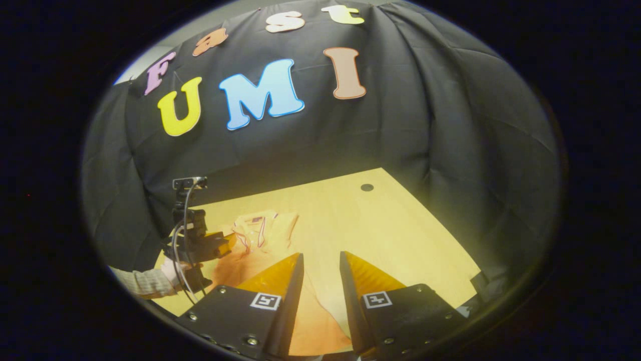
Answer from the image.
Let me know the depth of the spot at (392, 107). Its depth is about 60.0 centimeters.
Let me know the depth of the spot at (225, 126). Its depth is about 58.9 centimeters.
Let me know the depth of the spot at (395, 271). Its depth is about 29.8 centimeters.
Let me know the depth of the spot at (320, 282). Its depth is about 31.3 centimeters.
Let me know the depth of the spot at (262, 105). Its depth is about 57.4 centimeters.
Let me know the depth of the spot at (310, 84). Its depth is about 55.3 centimeters.
